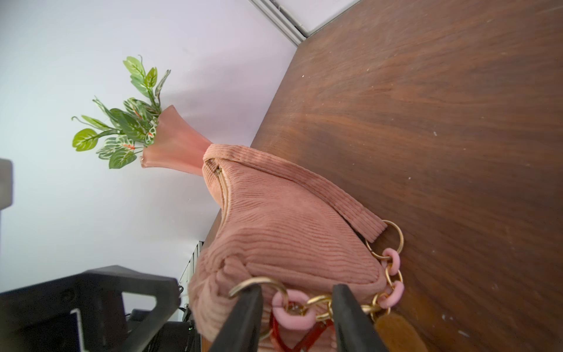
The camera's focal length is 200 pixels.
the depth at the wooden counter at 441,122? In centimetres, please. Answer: Approx. 16.8 centimetres
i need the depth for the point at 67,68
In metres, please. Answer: Approx. 0.474 metres
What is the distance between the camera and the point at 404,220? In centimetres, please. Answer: Approx. 16.4 centimetres
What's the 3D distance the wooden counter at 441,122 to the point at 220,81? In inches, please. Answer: Approx. 24.1 inches
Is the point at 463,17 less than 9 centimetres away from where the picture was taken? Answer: No
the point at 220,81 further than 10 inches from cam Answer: Yes
